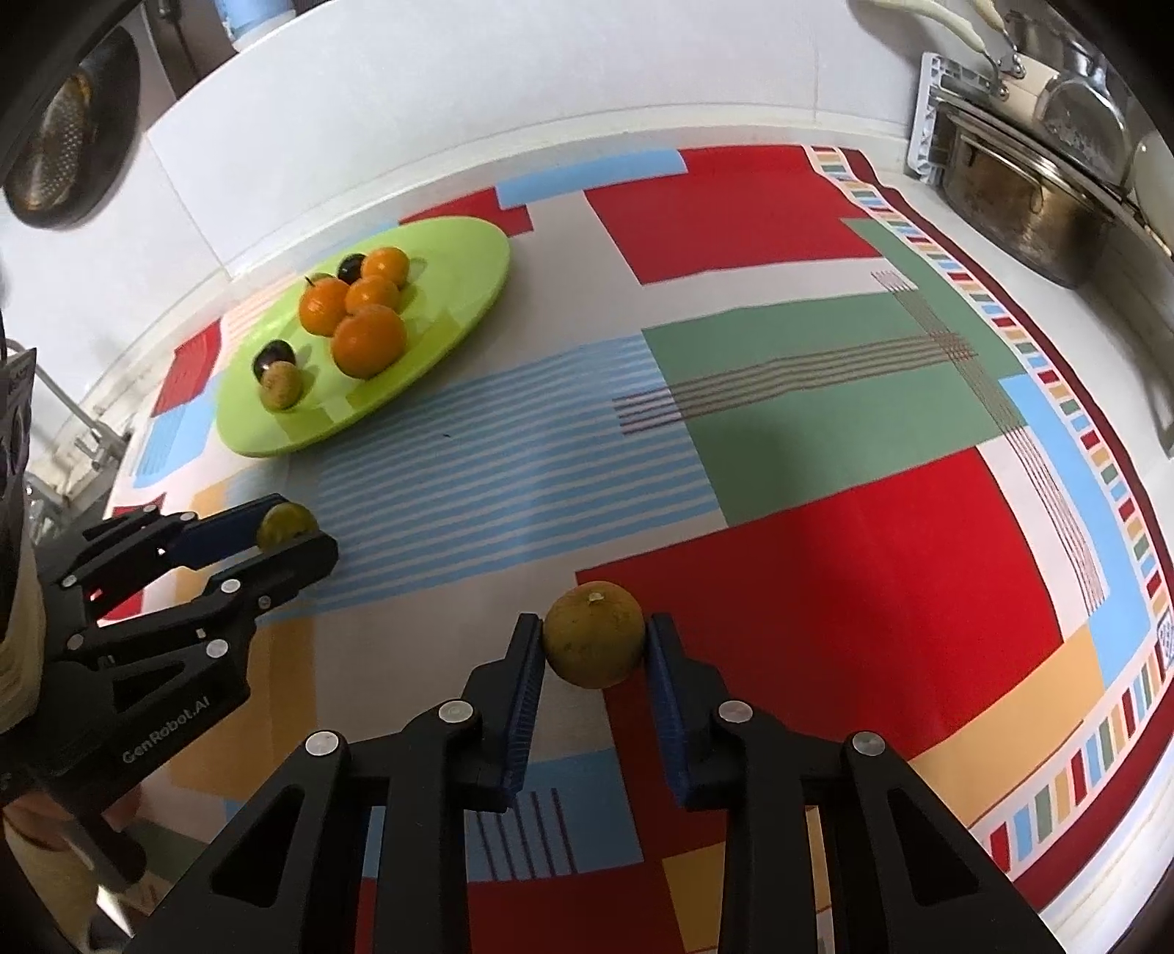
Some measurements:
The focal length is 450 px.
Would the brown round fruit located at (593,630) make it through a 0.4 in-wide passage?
Nope
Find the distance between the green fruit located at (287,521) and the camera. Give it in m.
Its depth is about 0.140 m.
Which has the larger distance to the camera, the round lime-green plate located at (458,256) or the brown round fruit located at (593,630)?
It's the round lime-green plate.
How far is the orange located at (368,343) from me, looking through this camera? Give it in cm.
It's roughly 18.8 cm from the lens.
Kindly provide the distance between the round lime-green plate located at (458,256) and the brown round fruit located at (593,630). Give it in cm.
roughly 25.5 cm
